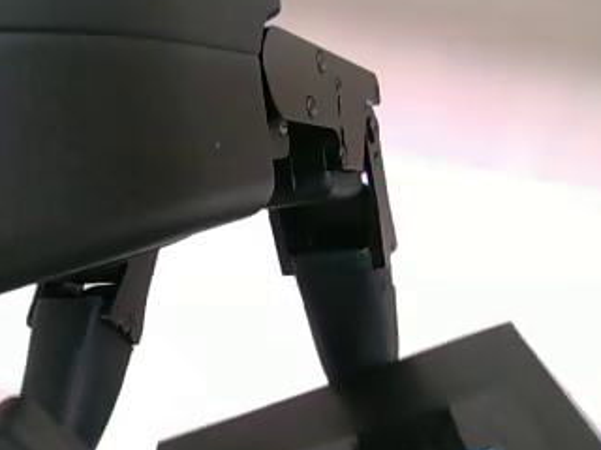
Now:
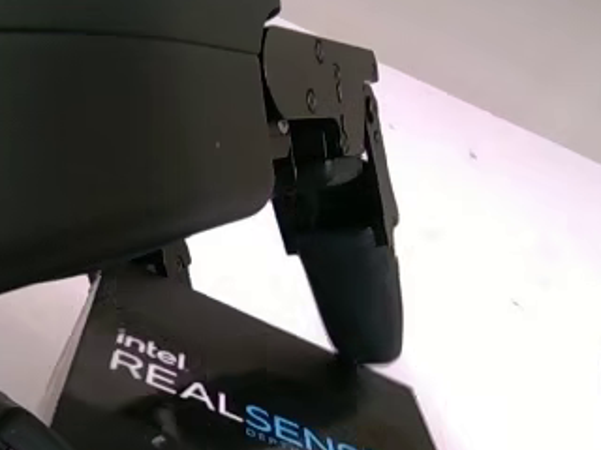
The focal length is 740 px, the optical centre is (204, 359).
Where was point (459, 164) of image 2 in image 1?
[427, 168]
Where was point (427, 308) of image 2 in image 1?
[454, 260]
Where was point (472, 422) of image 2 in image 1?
[541, 330]
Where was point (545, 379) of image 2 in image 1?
[588, 293]
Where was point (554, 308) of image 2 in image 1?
[565, 247]
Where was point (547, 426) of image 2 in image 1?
out of view
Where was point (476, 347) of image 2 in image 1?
[513, 280]
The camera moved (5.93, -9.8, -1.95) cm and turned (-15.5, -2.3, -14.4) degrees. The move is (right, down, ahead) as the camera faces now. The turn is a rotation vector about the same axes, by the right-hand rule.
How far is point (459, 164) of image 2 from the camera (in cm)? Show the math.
Same point in image 1: (427, 168)
Lens distortion: small
With the camera's turn undone = (427, 168) rotated by (15.5, 2.3, 14.4) degrees = (558, 7)
Disparity in y = 7 − 164 = -157 px
Pixels from centre = 7 − 359 = -352 px
Depth = (focal length × move down − pixels from centre × move ahead) ÷ disparity = (740 × (-9.8) − (-352) × (-1.95)) ÷ (-157) = (-7252 − 686.4) ÷ (-157) = -7938.4 ÷ (-157) = 50.6 cm
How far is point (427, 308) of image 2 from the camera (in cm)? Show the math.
Same point in image 1: (454, 260)
Lens distortion: small
With the camera's turn undone = (454, 260) rotated by (15.5, 2.3, 14.4) degrees = (550, 120)
Disparity in y = 120 − 308 = -188 px
Pixels from centre = 120 − 359 = -239 px
Depth = (focal length × move down − pixels from centre × move ahead) ÷ disparity = (740 × (-9.8) − (-239) × (-1.95)) ÷ (-188) = (-7252 − 466.05) ÷ (-188) = -7718.05 ÷ (-188) = 41.1 cm
